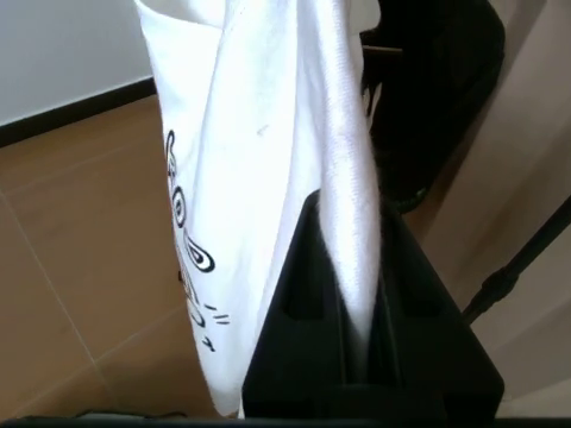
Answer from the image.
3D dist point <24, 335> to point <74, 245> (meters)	0.32
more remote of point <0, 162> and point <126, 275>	point <0, 162>
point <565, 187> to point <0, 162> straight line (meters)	1.85
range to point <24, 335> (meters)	1.18
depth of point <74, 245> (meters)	1.37
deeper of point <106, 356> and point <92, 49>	point <92, 49>
